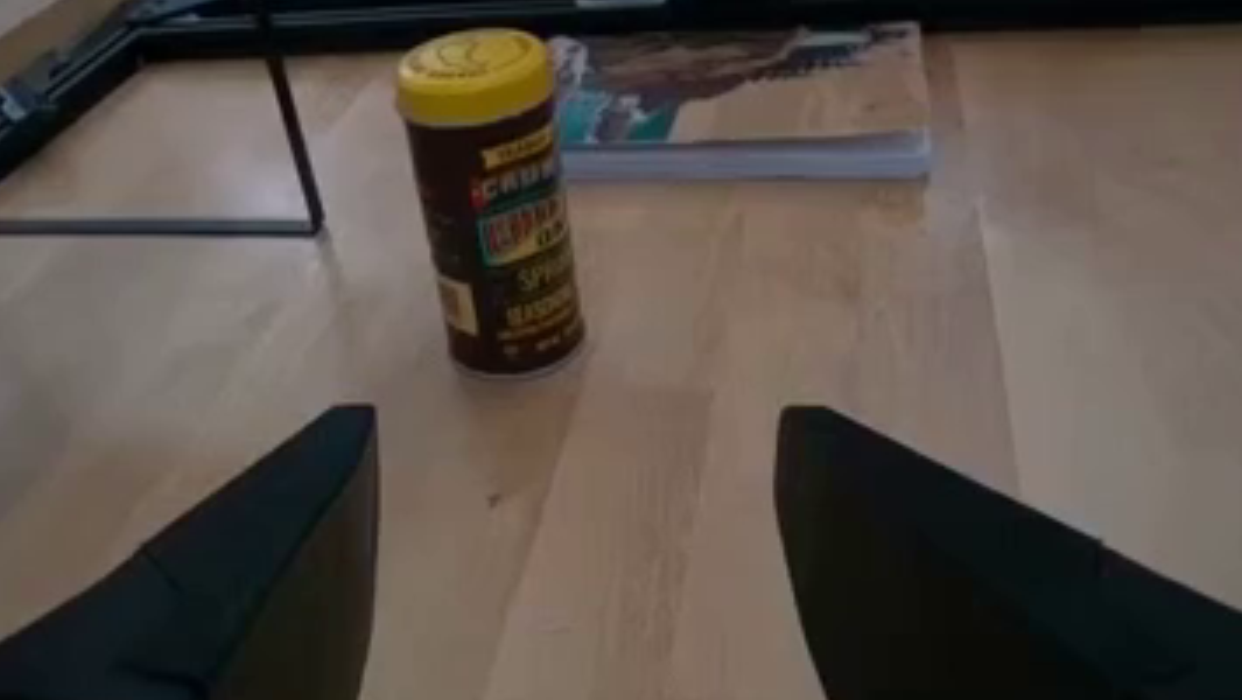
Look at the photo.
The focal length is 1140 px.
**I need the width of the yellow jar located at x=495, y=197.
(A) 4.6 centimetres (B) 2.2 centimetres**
A

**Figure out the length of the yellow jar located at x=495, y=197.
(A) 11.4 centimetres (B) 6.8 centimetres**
A

